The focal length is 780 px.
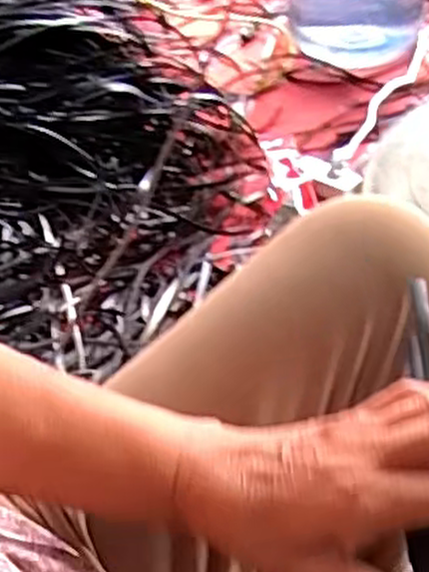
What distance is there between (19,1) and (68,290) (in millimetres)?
617

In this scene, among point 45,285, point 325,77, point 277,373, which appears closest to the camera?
point 277,373

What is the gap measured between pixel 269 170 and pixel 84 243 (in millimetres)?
311

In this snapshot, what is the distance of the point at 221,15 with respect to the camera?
5.366 ft

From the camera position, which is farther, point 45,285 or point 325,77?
point 325,77

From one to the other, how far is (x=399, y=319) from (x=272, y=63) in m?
1.084

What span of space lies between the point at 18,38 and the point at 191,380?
42.52 inches

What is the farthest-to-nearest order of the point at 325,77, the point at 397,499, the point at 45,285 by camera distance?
the point at 325,77 > the point at 45,285 > the point at 397,499

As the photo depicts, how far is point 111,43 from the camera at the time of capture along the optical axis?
4.669 ft

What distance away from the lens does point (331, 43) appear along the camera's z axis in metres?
1.505

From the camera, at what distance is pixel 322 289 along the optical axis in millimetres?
469

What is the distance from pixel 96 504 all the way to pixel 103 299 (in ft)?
2.442

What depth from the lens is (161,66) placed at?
1402 mm

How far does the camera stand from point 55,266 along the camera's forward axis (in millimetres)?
1137

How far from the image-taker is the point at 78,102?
1318 mm

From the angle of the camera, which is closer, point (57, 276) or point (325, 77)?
point (57, 276)

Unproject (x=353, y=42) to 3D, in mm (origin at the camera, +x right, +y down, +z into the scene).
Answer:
(266, -458, 1504)

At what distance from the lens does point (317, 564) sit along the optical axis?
1.126 ft

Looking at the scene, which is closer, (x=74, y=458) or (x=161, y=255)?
(x=74, y=458)

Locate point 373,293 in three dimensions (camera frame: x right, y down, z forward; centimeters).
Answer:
(9.6, 0.6, 46.5)

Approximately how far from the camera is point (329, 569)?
34.3cm

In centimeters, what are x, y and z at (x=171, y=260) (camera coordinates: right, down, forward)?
(-6.2, -3.5, 114.1)

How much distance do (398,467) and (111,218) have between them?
3.010 ft
